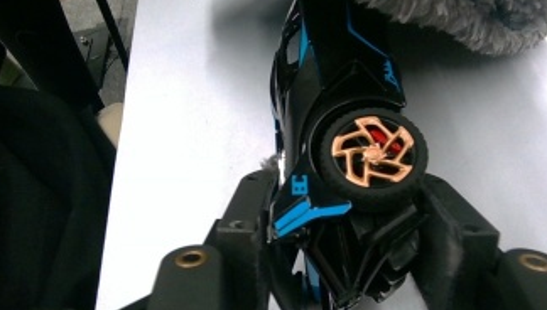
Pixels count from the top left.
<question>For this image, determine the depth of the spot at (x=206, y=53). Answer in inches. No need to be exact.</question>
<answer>8 in.</answer>
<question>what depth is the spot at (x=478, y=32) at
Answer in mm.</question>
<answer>136 mm.</answer>
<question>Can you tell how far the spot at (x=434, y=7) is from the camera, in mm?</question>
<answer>122 mm.</answer>
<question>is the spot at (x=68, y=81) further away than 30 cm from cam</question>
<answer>Yes.</answer>
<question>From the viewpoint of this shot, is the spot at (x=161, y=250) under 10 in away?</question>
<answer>Yes.</answer>
